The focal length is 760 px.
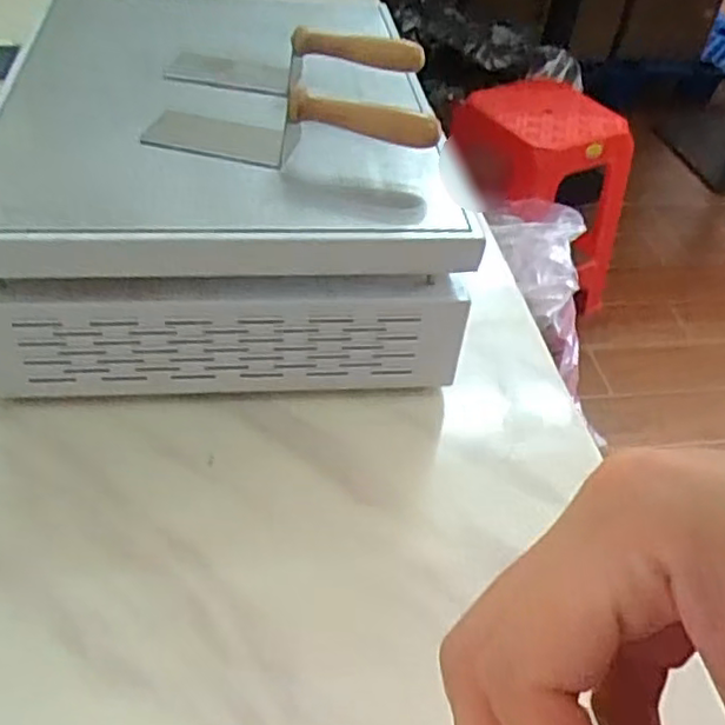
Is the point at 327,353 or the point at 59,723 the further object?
the point at 327,353

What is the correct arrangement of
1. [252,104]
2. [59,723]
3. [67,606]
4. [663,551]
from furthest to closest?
[252,104]
[67,606]
[59,723]
[663,551]

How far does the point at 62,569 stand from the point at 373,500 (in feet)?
0.613

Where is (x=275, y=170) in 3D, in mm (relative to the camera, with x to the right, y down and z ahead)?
(-56, -125, 497)

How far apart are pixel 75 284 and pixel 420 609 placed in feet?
0.898

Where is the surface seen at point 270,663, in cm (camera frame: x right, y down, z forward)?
(-4.9, 15.9, 40.7)

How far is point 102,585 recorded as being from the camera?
43.3 centimetres

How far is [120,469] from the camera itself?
19.25 inches

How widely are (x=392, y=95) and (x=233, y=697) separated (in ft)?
1.453

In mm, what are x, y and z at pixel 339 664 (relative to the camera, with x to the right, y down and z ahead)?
(-12, 160, 407)

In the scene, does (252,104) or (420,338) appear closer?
(420,338)

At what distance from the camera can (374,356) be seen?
1.699 feet

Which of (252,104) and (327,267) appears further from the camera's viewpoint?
(252,104)

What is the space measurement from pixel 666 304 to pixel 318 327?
5.175 ft

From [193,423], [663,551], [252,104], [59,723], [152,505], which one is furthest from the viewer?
[252,104]

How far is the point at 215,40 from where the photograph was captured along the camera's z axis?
0.622 meters

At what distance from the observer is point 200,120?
53.7 centimetres

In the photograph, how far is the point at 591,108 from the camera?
1.505 m

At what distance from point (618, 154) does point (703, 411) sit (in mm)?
554

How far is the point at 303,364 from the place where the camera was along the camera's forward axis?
1.689 feet

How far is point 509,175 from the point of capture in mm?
1433

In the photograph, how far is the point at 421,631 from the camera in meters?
0.421

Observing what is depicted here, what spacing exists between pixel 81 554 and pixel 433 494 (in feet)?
0.707
